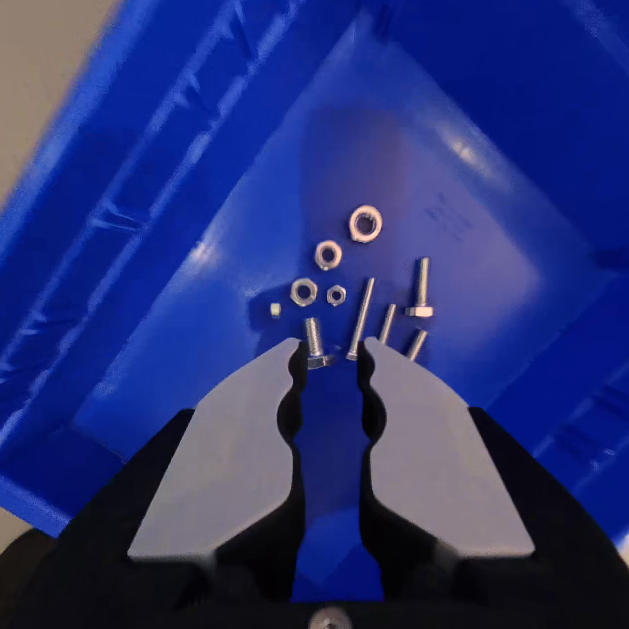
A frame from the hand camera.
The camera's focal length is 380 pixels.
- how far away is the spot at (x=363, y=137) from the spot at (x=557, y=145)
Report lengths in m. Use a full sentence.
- A string stretched from the spot at (x=557, y=145) to the spot at (x=363, y=137) would measure 0.086 m.
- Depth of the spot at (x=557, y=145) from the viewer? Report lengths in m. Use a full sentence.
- The depth of the spot at (x=557, y=145) is 0.169 m.
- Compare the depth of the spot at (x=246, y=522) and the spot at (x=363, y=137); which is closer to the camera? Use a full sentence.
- The spot at (x=246, y=522) and the spot at (x=363, y=137) differ in depth, and the closer of them is the spot at (x=246, y=522).
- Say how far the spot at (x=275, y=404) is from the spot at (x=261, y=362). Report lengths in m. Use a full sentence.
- A straight line from the spot at (x=275, y=404) to the spot at (x=261, y=362) would be 0.020 m long.
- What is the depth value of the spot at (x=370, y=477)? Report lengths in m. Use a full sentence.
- The distance between the lens and the spot at (x=370, y=477) is 0.073 m.
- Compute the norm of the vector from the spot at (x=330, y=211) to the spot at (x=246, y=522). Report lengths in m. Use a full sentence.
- A straight line from the spot at (x=330, y=211) to the spot at (x=246, y=522) would be 0.167 m long.
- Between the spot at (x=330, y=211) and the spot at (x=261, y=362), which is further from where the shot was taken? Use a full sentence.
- Of the pair the spot at (x=261, y=362) and the spot at (x=330, y=211), the one farther out is the spot at (x=330, y=211).
